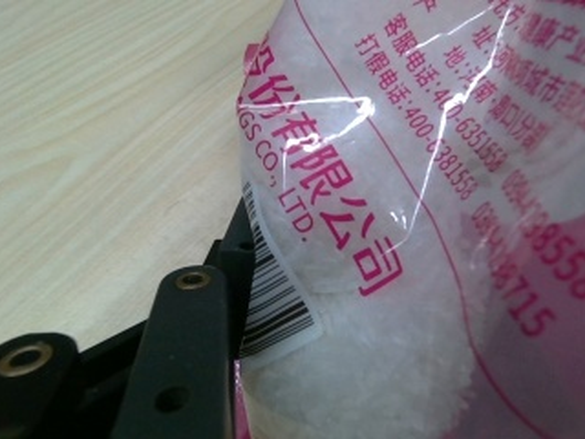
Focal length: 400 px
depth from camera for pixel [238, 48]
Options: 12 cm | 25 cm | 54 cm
25 cm
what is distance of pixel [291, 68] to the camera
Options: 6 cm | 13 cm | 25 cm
13 cm
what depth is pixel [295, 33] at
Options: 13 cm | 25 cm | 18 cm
13 cm
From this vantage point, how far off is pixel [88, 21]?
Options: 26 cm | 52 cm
26 cm
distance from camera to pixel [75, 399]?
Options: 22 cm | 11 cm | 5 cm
5 cm
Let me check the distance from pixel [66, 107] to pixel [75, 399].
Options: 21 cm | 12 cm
21 cm
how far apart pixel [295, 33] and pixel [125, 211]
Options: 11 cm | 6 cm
11 cm
